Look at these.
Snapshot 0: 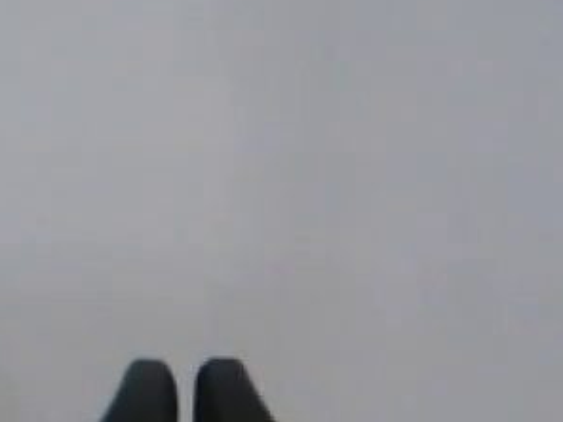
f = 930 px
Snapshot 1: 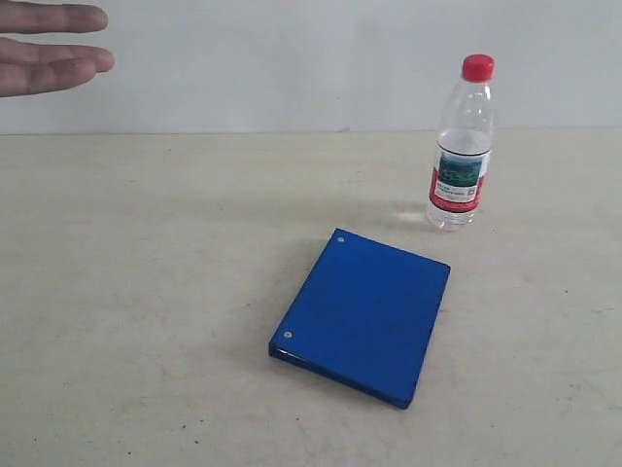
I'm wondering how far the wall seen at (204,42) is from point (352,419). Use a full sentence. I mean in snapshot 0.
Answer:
Point (352,419) and the wall seen at (204,42) are 29.9 centimeters apart.
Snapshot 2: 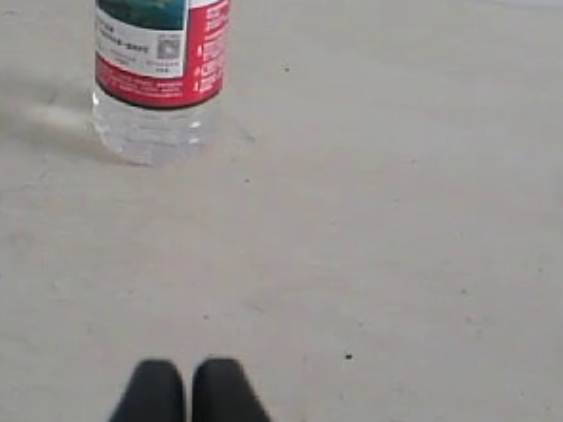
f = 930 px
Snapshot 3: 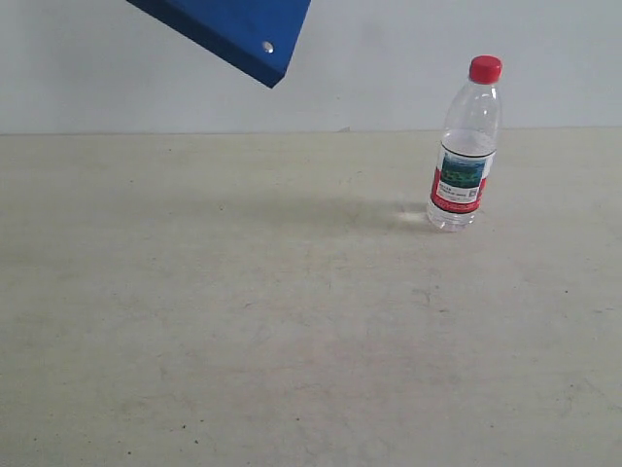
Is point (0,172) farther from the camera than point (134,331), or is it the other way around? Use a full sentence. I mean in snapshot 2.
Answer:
Between point (0,172) and point (134,331), the one lying at greater depth is point (0,172).
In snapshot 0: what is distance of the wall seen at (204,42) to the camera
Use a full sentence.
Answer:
The wall seen at (204,42) has a depth from the camera of 51.1 centimeters.
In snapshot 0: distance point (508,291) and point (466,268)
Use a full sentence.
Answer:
The 3D distance between point (508,291) and point (466,268) comes to 3.4 centimeters.
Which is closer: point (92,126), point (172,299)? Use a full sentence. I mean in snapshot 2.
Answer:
Between point (92,126) and point (172,299), the one more in the foreground is point (172,299).
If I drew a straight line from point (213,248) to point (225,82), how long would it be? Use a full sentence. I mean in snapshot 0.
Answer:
The estimated distance from point (225,82) to point (213,248) is 11.3 centimeters.
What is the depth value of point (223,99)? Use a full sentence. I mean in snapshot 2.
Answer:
Along the camera's viewing axis, point (223,99) is 52.0 centimeters out.
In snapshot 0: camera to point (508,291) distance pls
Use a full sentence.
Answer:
The depth of point (508,291) is 61.6 centimeters.
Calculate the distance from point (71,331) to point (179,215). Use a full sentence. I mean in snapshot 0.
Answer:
distance from point (71,331) to point (179,215) is roughly 11.7 centimeters
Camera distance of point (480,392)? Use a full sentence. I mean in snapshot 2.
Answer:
Point (480,392) has a depth from the camera of 36.8 centimeters.
